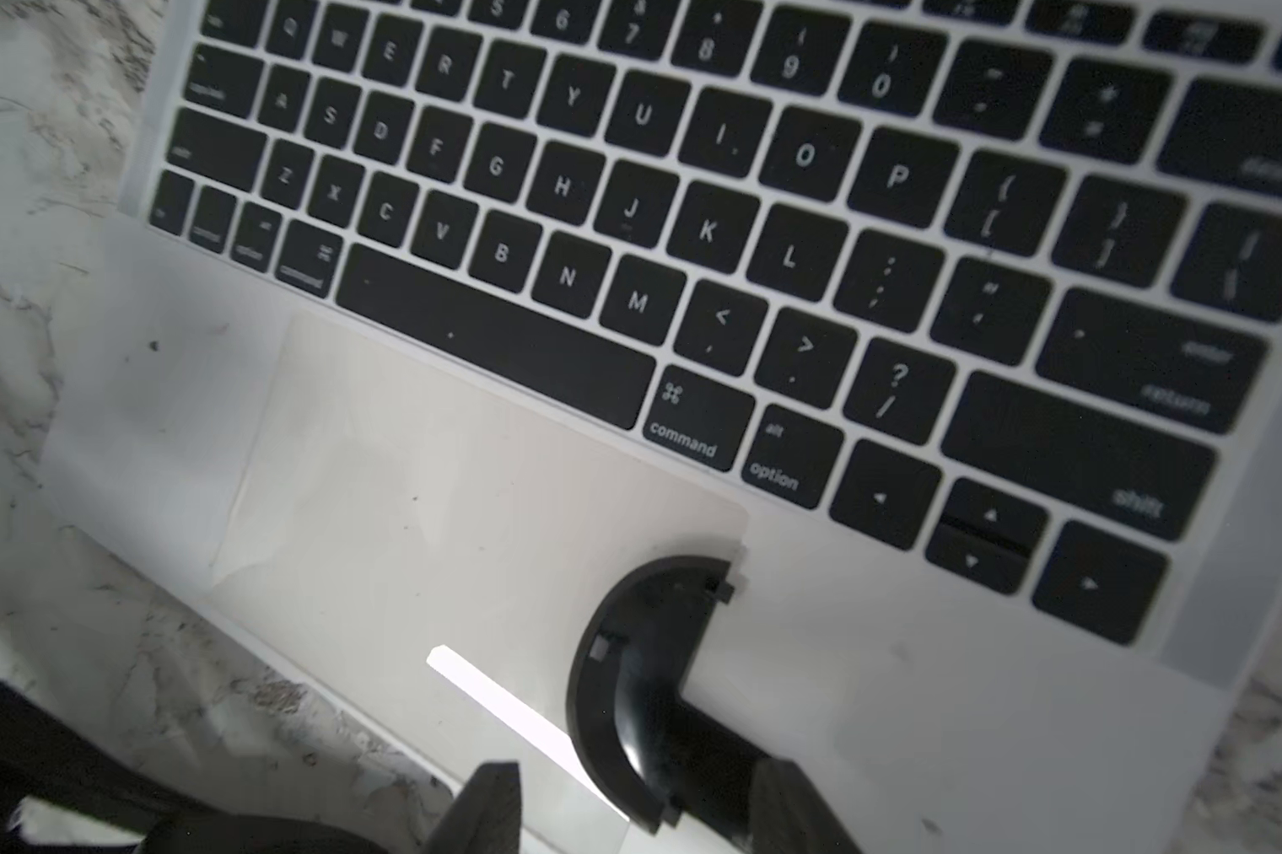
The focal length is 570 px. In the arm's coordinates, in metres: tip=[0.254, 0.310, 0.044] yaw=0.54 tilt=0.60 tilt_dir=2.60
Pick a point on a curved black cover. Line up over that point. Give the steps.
Curved black cover: pixel (631, 668)
Going straight down, the gripper lands at: (685, 742)
Gap right in the picture ≈ -0.011 m
Gap up in the picture ≈ 0.014 m
Picture right, in the arm's axes = (cos(yaw), sin(yaw)) = (cos(0.54), sin(0.54)) = (0.858, 0.514)
Picture up, in the arm's axes = (-sin(yaw), cos(yaw)) = (-0.514, 0.858)
Move = gap right * picture right + gap up * picture up = -0.011 * (0.858, 0.514) + 0.014 * (-0.514, 0.858) = (-0.017, 0.006) m
New position = tip + move = (0.254, 0.310) + (-0.017, 0.006) = (0.237, 0.316) m
Distance to move = sqrt((-0.017)^2 + 0.006^2) = 0.018 m
Already lined up (within 0.02 m)? 0.018 < 0.02, so yes
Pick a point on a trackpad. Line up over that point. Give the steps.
Trackpad: pixel (422, 518)
Going straight down, the gripper lands at: (685, 742)
Gap right in the picture ≈ -0.068 m
Gap up in the picture ≈ 0.043 m
Picture right, in the arm's axes = (cos(yaw), sin(yaw)) = (cos(0.54), sin(0.54)) = (0.858, 0.514)
Picture up, in the arm's axes = (-sin(yaw), cos(yaw)) = (-0.514, 0.858)
Move = gap right * picture right + gap up * picture up = -0.068 * (0.858, 0.514) + 0.043 * (-0.514, 0.858) = (-0.080, 0.002) m
New position = tip + move = (0.254, 0.310) + (-0.080, 0.002) = (0.174, 0.312) m
Distance to move = sqrt((-0.080)^2 + 0.002^2) = 0.080 m
Already lined up (within 0.02 m)? 0.080 >= 0.02, so no
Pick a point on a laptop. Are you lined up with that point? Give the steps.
Laptop: pixel (683, 196)
Going straight down, the gripper lands at: (685, 742)
Gap right in the picture ≈ -0.001 m
Gap up in the picture ≈ 0.111 m
Picture right, in the arm's axes = (cos(yaw), sin(yaw)) = (cos(0.54), sin(0.54)) = (0.858, 0.514)
Picture up, in the arm's axes = (-sin(yaw), cos(yaw)) = (-0.514, 0.858)
Move = gap right * picture right + gap up * picture up = -0.001 * (0.858, 0.514) + 0.111 * (-0.514, 0.858) = (-0.058, 0.095) m
New position = tip + move = (0.254, 0.310) + (-0.058, 0.095) = (0.196, 0.405) m
Distance to move = sqrt((-0.058)^2 + 0.095^2) = 0.111 m
Lined up (within 0.02 m)? 0.111 >= 0.02, so no
